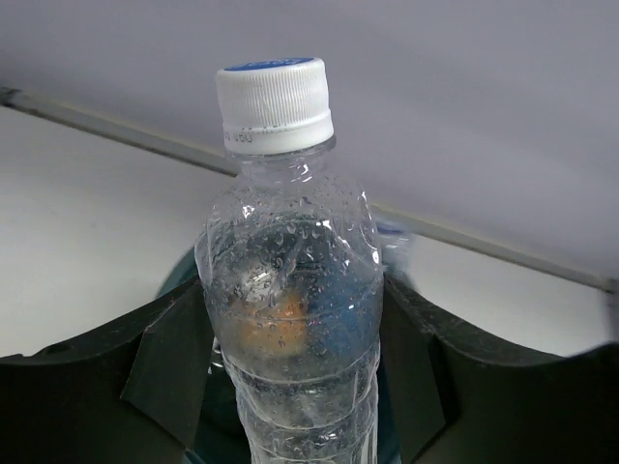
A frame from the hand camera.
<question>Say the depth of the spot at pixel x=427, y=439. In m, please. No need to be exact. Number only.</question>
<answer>0.09</answer>
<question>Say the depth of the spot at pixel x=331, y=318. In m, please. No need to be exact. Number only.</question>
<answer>0.12</answer>
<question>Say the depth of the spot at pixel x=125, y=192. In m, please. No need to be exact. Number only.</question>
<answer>0.54</answer>
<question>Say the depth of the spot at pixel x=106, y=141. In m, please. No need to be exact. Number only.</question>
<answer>0.56</answer>
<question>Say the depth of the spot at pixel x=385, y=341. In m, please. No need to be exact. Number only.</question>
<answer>0.13</answer>
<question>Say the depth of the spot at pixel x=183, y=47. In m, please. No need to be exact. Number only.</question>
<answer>0.44</answer>
